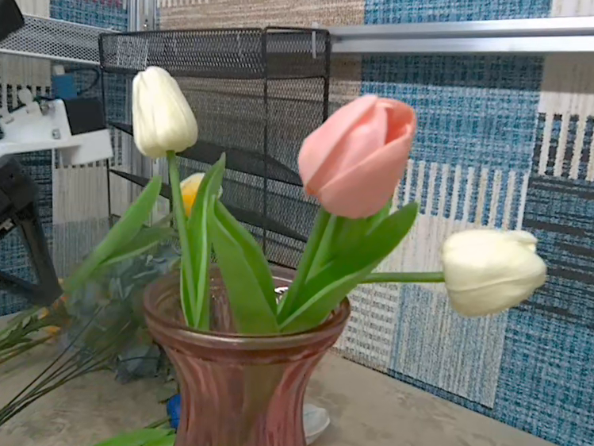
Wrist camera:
Q: What 3D move in camera directions (left/right, up/down, forward/back) takes the pink tulip near (x=355, y=152) to the position of the white tulip near (x=492, y=265)? (Unit: inches)
A: 2.6 in to the right, 1.5 in down, 2.1 in forward
Q: Given a maximum jaw aperture of 0.83 in, is the pink tulip near (x=355, y=152) narrow enough to be grasped between the jaws?
A: no
